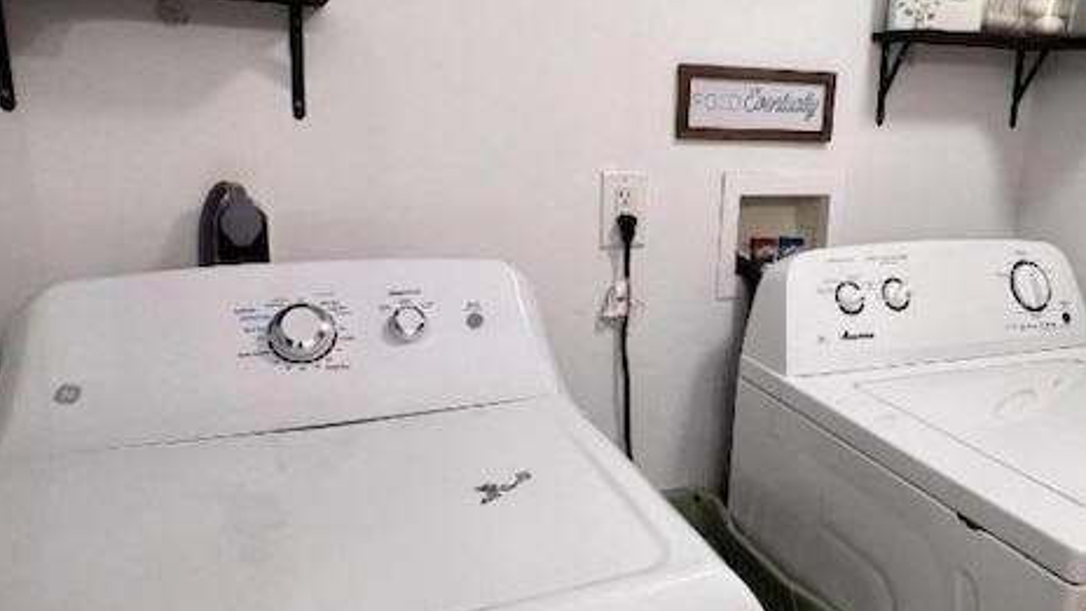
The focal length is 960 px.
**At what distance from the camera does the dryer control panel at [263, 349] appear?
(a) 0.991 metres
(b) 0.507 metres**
a

